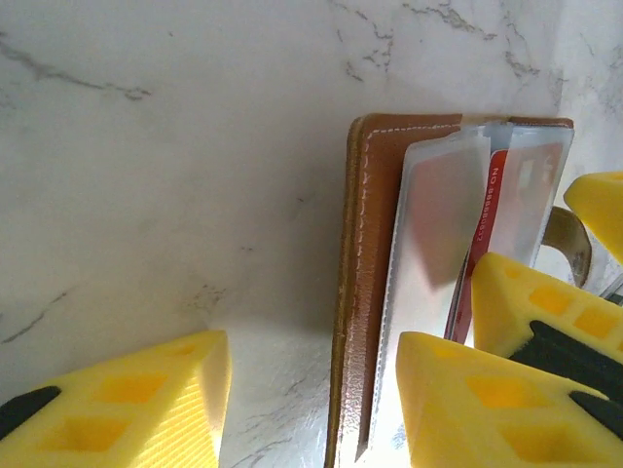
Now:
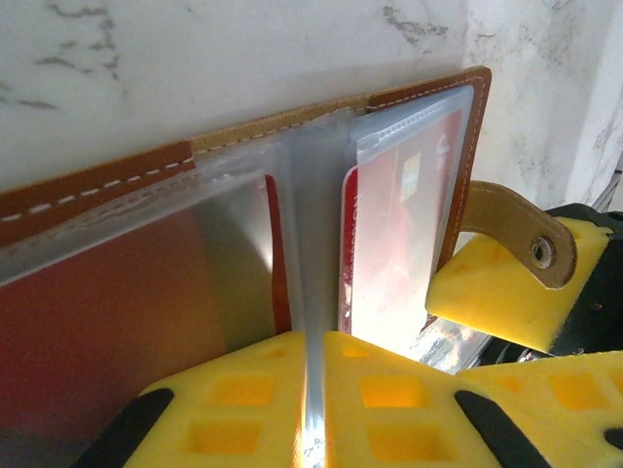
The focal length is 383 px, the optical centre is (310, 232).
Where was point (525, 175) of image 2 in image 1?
hidden
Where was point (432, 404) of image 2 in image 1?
on the gripper
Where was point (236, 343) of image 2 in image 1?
moved
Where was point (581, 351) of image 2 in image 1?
out of view
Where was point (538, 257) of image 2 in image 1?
moved
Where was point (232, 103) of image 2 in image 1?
[426, 96]
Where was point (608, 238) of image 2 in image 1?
out of view
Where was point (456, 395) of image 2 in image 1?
on the gripper
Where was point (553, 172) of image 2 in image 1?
hidden
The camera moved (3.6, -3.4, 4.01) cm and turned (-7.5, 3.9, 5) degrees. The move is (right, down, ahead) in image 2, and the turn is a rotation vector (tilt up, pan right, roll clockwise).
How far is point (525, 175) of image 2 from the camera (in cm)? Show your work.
In image 1: hidden, so can't triangulate
Depth by eye ≈ 20.1 cm
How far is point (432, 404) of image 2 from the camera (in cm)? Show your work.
In image 1: it moves with the camera, so can't triangulate
Depth by eye ≈ 6.0 cm
